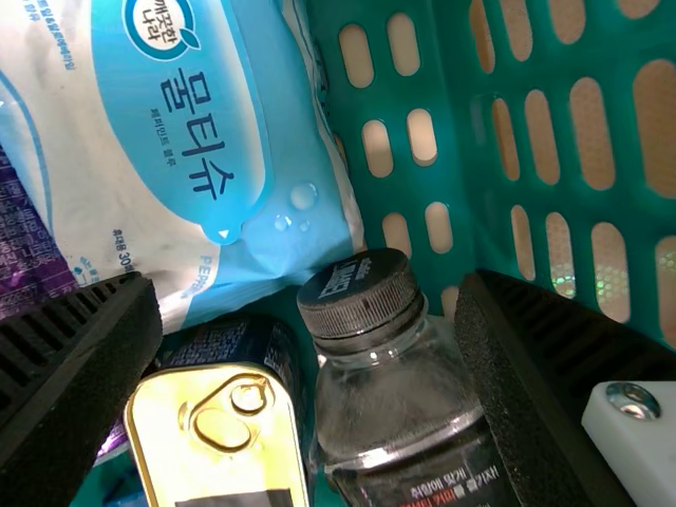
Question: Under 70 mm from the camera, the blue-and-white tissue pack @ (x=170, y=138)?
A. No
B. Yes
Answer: A

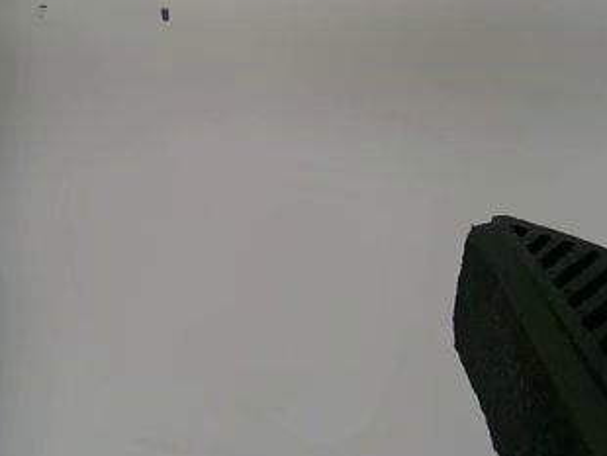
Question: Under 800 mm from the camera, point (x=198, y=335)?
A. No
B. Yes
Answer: B

